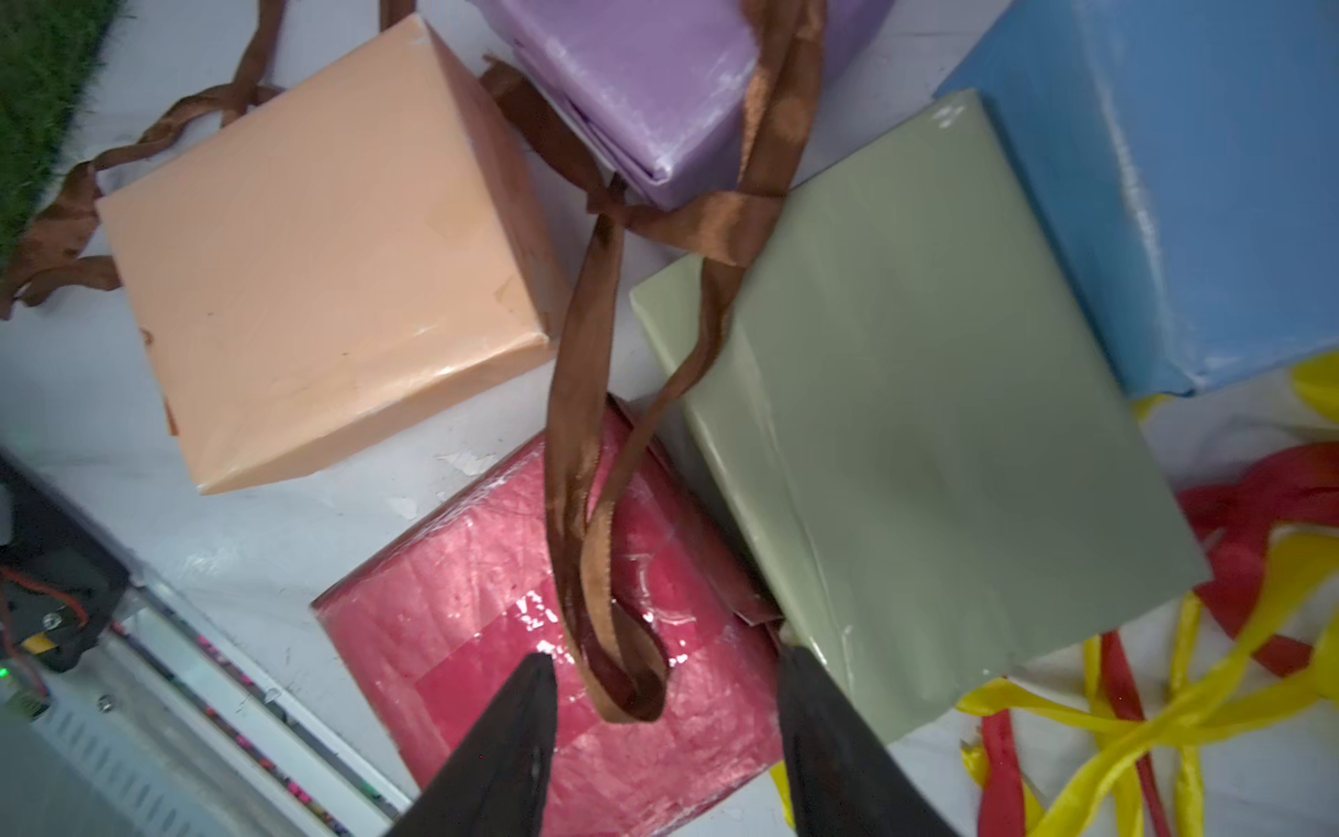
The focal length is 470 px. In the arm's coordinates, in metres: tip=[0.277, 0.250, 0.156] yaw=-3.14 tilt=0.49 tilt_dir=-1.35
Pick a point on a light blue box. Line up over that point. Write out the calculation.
Light blue box: pixel (1164, 109)
Spot straight below the gripper: (685, 573)
Offset right in the picture ≈ 0.139 m
Offset up in the picture ≈ 0.133 m
Picture right, in the arm's axes = (cos(yaw), sin(yaw)) = (cos(-3.14), sin(-3.14)) = (-1.000, -0.002)
Picture up, in the arm's axes = (-sin(yaw), cos(yaw)) = (0.002, -1.000)
Move = offset right × picture right + offset up × picture up = 0.139 × (-1.000, -0.002) + 0.133 × (0.002, -1.000) = (-0.139, -0.133) m
New position = tip + move = (0.277, 0.250) + (-0.139, -0.133) = (0.138, 0.117) m
Distance to move = √((-0.139)² + (-0.133)²) = 0.192 m
Lined up already (within 0.02 m)? 0.192 ≥ 0.02, so no
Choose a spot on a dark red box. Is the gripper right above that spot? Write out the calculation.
Dark red box: pixel (439, 614)
Spot straight below the gripper: (685, 573)
Offset right in the picture ≈ -0.089 m
Offset up in the picture ≈ -0.018 m
Picture right, in the arm's axes = (cos(yaw), sin(yaw)) = (cos(-3.14), sin(-3.14)) = (-1.000, -0.002)
Picture up, in the arm's axes = (-sin(yaw), cos(yaw)) = (0.002, -1.000)
Move = offset right × picture right + offset up × picture up = -0.089 × (-1.000, -0.002) + (-0.018) × (0.002, -1.000) = (0.089, 0.018) m
New position = tip + move = (0.277, 0.250) + (0.089, 0.018) = (0.366, 0.268) m
Distance to move = √(0.089² + 0.018²) = 0.091 m
Lined up (within 0.02 m)? 0.091 ≥ 0.02, so no
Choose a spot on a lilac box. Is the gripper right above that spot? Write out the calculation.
Lilac box: pixel (644, 68)
Spot straight below the gripper: (685, 573)
Offset right in the picture ≈ -0.014 m
Offset up in the picture ≈ 0.155 m
Picture right, in the arm's axes = (cos(yaw), sin(yaw)) = (cos(-3.14), sin(-3.14)) = (-1.000, -0.002)
Picture up, in the arm's axes = (-sin(yaw), cos(yaw)) = (0.002, -1.000)
Move = offset right × picture right + offset up × picture up = -0.014 × (-1.000, -0.002) + 0.155 × (0.002, -1.000) = (0.014, -0.155) m
New position = tip + move = (0.277, 0.250) + (0.014, -0.155) = (0.291, 0.095) m
Distance to move = √(0.014² + (-0.155)²) = 0.156 m
Lined up (within 0.02 m)? 0.156 ≥ 0.02, so no
